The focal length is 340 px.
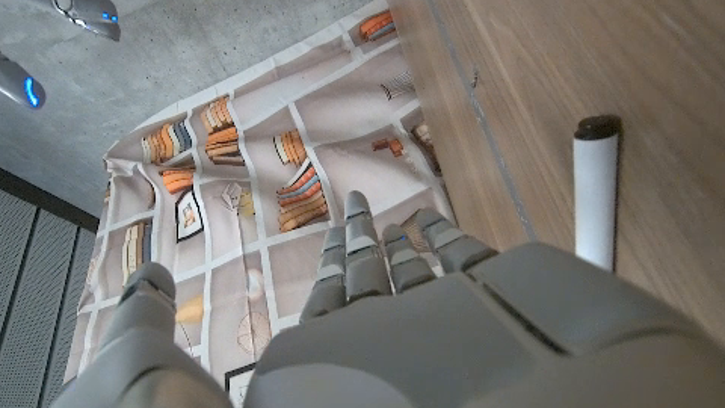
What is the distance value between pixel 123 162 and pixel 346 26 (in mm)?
728

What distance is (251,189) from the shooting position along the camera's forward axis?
2.383ft

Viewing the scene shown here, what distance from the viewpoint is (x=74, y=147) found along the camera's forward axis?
1117 millimetres

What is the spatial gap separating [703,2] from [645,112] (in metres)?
0.043

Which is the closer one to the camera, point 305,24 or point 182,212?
point 182,212

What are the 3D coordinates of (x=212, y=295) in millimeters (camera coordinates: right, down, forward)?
(-303, 169, 632)

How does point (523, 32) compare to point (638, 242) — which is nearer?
point (638, 242)

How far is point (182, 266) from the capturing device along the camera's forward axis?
0.694m

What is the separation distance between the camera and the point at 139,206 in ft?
2.654

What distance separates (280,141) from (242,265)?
0.299 meters

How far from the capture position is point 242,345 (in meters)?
0.586

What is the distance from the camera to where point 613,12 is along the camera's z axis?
6.83 inches

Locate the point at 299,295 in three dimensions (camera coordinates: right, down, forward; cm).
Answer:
(-12.0, 15.6, 61.0)

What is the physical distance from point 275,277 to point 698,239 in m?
0.568

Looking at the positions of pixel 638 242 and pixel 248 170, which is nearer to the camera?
pixel 638 242

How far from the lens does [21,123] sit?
98.3 centimetres

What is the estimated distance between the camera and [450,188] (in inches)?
23.80
